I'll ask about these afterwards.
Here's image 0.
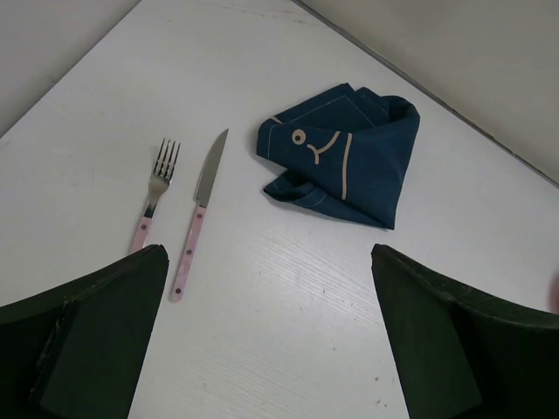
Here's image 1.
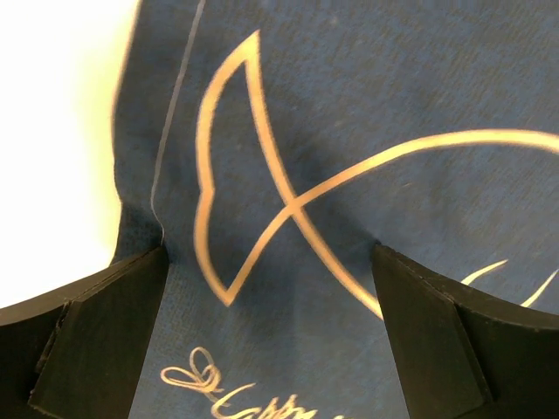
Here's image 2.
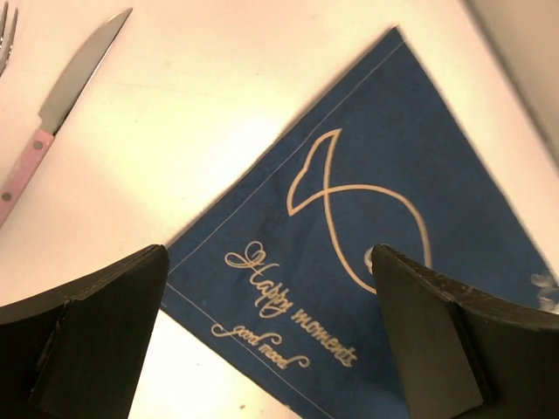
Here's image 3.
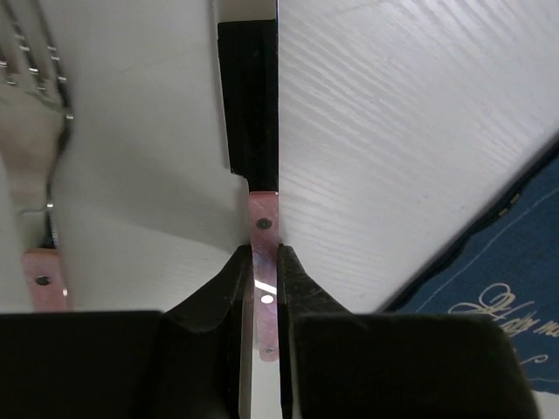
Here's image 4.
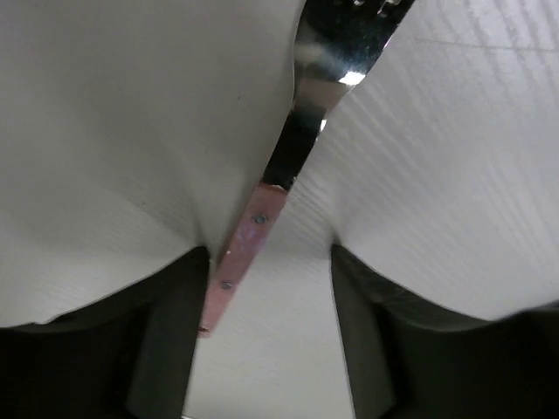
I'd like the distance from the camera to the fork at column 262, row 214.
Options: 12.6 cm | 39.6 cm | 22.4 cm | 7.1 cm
12.6 cm
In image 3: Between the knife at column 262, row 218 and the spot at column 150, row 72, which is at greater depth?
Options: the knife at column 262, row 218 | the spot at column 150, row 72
the knife at column 262, row 218
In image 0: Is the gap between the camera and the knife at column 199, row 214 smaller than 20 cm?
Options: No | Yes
No
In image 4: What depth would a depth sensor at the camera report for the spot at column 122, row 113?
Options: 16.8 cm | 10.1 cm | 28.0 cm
10.1 cm
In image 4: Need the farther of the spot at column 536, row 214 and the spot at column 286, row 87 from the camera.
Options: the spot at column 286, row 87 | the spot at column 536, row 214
the spot at column 536, row 214
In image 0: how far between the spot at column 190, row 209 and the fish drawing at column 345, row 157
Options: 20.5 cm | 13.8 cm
20.5 cm
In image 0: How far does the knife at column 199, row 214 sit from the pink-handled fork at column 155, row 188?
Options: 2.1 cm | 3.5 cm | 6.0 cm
6.0 cm
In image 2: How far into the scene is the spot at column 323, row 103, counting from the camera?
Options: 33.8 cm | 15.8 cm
33.8 cm
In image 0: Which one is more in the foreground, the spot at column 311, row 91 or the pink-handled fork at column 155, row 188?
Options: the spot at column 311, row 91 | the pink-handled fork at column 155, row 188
the pink-handled fork at column 155, row 188
